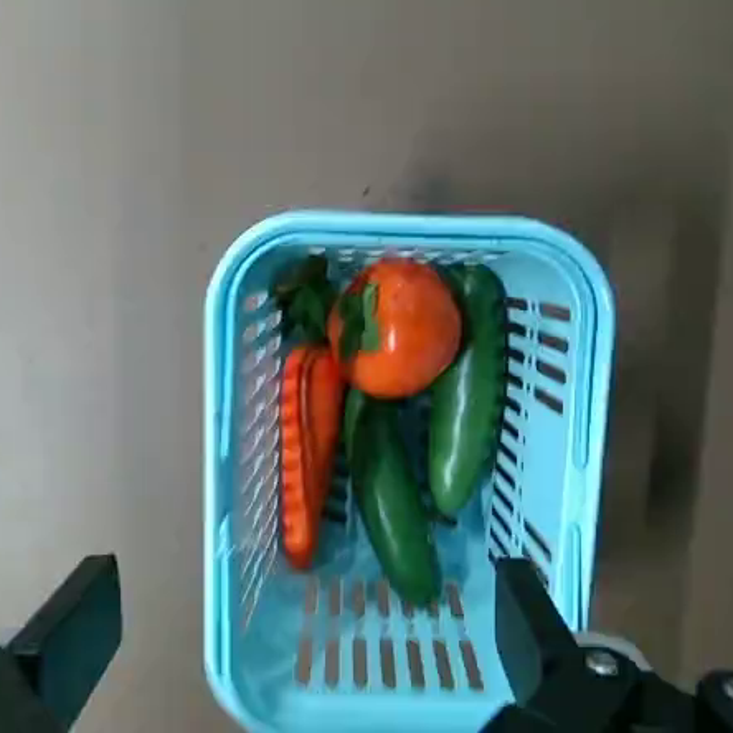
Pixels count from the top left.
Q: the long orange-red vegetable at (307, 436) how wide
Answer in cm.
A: 3.8 cm
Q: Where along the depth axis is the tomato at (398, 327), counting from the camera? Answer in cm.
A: 37.6 cm
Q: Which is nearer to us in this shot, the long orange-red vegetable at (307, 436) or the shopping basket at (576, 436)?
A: the shopping basket
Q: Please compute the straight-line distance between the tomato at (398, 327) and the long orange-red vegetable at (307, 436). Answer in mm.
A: 106 mm
